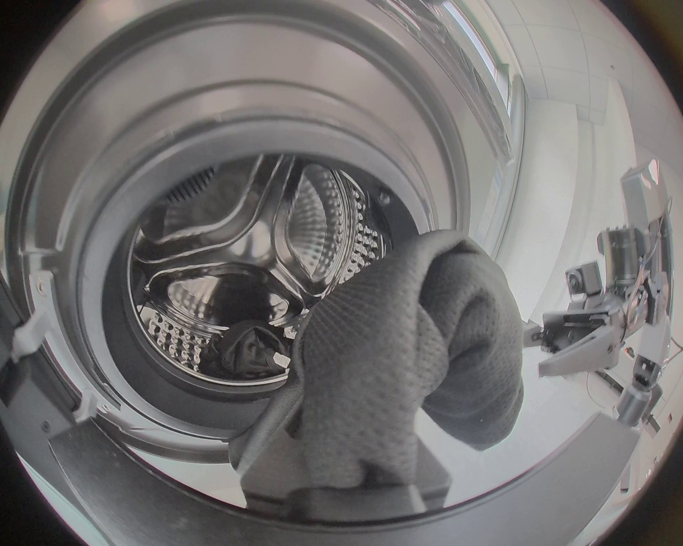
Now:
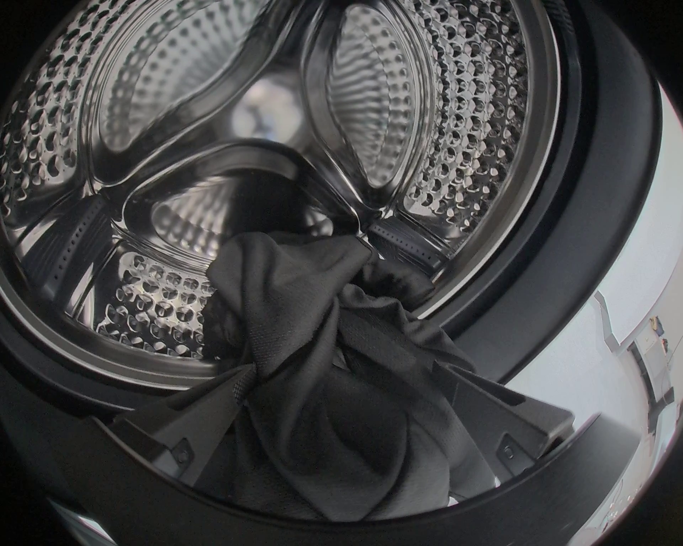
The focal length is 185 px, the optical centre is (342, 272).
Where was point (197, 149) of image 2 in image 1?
[208, 259]
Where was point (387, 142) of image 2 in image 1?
[323, 256]
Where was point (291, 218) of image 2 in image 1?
[259, 299]
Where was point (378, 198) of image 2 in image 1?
[317, 288]
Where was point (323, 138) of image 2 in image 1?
[281, 258]
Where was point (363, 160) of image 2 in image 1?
[307, 266]
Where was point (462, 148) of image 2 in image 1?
[365, 262]
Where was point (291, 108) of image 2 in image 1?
[264, 242]
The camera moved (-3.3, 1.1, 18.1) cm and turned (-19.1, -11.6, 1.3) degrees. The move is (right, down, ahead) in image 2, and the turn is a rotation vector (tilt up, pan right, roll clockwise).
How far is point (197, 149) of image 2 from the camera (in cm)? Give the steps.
Same point in image 1: (208, 259)
Lens distortion: too large to triangulate
Estimated depth ≈ 15.0 cm
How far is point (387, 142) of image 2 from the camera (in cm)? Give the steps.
Same point in image 1: (323, 256)
Lens distortion: too large to triangulate
Estimated depth ≈ 25.9 cm
